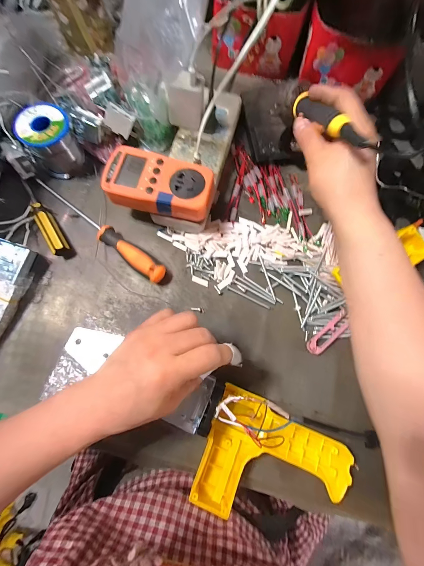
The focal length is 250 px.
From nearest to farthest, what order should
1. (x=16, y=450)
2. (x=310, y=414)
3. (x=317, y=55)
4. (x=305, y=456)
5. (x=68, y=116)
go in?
(x=16, y=450) < (x=305, y=456) < (x=310, y=414) < (x=68, y=116) < (x=317, y=55)

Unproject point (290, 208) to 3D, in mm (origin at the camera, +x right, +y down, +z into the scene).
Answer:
(115, -109, 361)

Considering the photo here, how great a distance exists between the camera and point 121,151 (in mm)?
301

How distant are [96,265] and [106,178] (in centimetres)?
11.1

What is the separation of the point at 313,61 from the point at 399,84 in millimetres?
137

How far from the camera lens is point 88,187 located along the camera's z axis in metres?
0.357

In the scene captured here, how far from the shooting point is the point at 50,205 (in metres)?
0.342

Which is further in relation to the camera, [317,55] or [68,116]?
[317,55]

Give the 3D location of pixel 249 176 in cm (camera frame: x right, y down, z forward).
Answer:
(5.7, -16.0, 37.1)

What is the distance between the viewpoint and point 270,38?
1.211ft

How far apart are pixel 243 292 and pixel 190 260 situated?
83 millimetres

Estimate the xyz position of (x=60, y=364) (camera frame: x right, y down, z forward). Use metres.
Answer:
(-0.174, 0.094, 0.283)

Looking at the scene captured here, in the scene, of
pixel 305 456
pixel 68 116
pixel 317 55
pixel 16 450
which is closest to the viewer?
pixel 16 450

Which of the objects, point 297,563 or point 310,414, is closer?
point 310,414

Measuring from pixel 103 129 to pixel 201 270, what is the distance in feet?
0.820

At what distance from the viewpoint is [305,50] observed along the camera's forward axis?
1.274 ft

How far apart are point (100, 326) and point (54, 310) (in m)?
0.063

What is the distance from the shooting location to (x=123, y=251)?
12.36 inches

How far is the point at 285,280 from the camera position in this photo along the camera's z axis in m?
0.330

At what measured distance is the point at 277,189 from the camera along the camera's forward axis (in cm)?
36.7

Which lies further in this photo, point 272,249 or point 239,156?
point 239,156

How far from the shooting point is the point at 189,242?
33.8 centimetres

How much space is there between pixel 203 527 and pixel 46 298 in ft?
1.024
